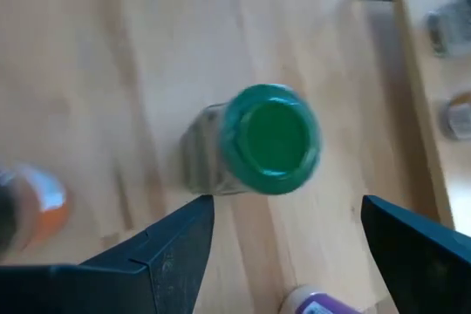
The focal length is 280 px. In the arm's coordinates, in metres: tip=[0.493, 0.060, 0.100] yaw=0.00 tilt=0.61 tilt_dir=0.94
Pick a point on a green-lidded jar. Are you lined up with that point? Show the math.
Green-lidded jar: pixel (262, 144)
Spot straight below the gripper: (220, 198)
Gap right in the picture ≈ -0.011 m, ignoring height (the point only appears right of the landing spot because of the viewpoint)
Gap up in the picture ≈ 0.024 m
Picture right, in the arm's axes = (cos(yaw), sin(yaw)) = (cos(0.00), sin(0.00)) = (1.000, 0.000)
Picture up, in the arm's axes = (-sin(yaw), cos(yaw)) = (0.000, 1.000)
Move = gap right × picture right + gap up × picture up = -0.011 × (1.000, 0.000) + 0.024 × (0.000, 1.000) = (-0.011, 0.024) m
New position = tip + move = (0.493, 0.060) + (-0.011, 0.024) = (0.482, 0.084) m
Distance to move = √((-0.011)² + 0.024²) = 0.026 m
Lined up (within 0.02 m)? 0.026 ≥ 0.02, so no
